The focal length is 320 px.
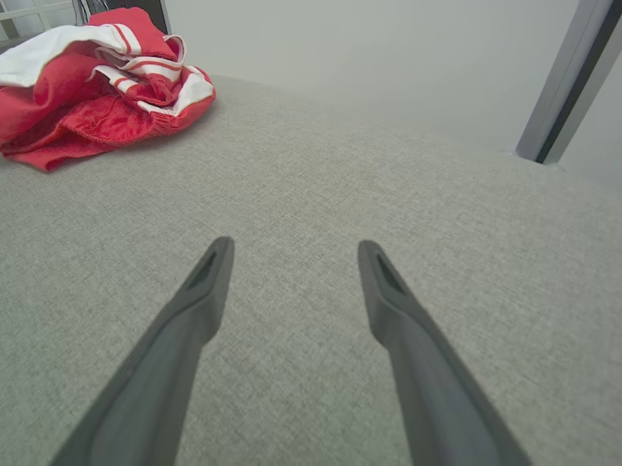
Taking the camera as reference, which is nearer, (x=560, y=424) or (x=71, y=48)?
(x=560, y=424)

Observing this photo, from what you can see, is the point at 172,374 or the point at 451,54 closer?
the point at 172,374

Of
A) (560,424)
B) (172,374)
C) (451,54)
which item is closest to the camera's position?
(172,374)

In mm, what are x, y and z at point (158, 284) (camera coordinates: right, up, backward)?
(-81, -27, -165)

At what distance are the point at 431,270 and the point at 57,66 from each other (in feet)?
1.100

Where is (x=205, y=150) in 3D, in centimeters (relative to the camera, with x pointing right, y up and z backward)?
(-9.3, 7.3, -27.5)

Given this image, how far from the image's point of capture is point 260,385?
0.128 metres

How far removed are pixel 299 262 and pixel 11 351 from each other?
145 millimetres

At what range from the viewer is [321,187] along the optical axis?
0.235m

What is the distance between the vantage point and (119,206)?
215 millimetres

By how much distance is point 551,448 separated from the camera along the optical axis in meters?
0.113

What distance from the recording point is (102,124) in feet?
0.916

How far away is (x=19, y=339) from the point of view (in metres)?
0.145

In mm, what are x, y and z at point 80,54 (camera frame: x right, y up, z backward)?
(-205, 159, -266)

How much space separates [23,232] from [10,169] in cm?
10.9

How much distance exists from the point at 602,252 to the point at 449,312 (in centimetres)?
11.6

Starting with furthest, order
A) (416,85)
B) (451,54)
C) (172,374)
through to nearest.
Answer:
(416,85) > (451,54) > (172,374)

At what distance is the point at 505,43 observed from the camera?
463 mm

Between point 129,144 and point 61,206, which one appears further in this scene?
point 129,144

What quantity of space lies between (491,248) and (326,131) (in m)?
0.190

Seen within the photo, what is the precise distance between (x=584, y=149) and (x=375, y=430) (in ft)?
1.837

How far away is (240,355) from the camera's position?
0.449ft

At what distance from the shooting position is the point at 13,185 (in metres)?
0.239
